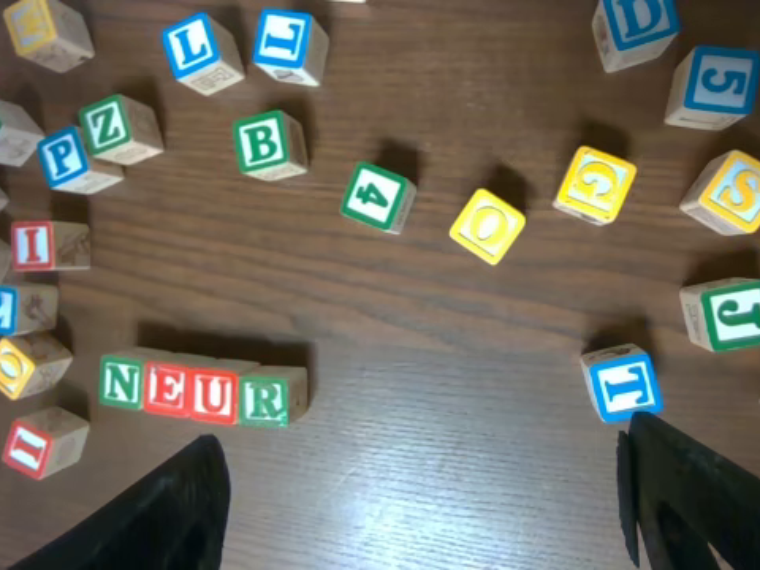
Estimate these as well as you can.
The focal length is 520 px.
The distance from the camera to the blue-lettered cube at 292,45 is 278 mm.
Measured in the wrist cam image, the blue-lettered cube at 292,45's vertical distance from the end effector's aim line is 73 mm up.
The camera's distance to the yellow cube at 488,227 comes out to 263 mm.
The yellow cube at 488,227 lies to the gripper's right.
